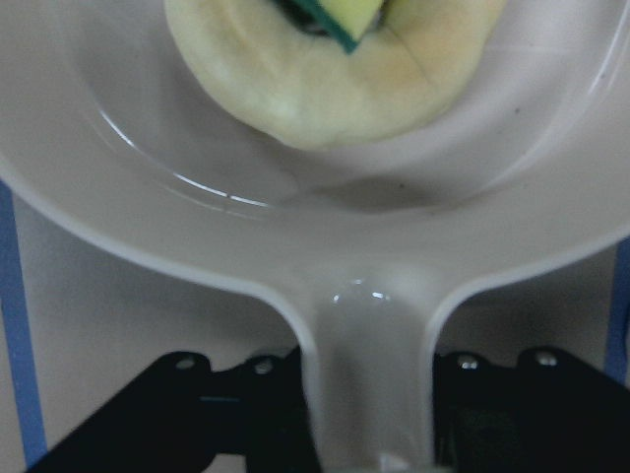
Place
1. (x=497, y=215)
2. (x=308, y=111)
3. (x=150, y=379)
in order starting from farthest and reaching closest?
(x=497, y=215) > (x=308, y=111) > (x=150, y=379)

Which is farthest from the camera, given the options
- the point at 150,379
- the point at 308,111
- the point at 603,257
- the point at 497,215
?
the point at 603,257

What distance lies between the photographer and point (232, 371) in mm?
108

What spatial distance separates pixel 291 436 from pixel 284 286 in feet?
0.161

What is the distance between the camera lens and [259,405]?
10.0 centimetres

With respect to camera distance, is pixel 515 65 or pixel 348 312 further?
pixel 515 65

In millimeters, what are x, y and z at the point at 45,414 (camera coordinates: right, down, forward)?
(-100, 66, 166)

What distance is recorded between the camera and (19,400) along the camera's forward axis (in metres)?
0.166

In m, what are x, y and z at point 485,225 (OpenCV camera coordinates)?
(0.054, -0.003, 0.147)

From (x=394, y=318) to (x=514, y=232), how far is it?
0.168 ft

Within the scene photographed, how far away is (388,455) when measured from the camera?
0.102 m

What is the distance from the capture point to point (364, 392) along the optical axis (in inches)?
4.42

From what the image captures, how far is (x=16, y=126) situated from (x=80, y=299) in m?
0.065

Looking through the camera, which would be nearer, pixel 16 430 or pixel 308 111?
pixel 308 111

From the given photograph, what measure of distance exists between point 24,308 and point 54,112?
2.91 inches

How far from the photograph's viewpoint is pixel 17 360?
0.543 ft

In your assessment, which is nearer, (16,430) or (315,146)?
(315,146)

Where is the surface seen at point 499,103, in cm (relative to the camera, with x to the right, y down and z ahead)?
(6.0, -4.4, 15.2)

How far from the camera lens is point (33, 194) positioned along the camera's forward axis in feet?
0.403

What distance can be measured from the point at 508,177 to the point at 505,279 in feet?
0.141

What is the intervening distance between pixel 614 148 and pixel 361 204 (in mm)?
82

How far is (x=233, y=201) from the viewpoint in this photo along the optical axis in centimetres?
15.4

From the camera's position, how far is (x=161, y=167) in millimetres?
152
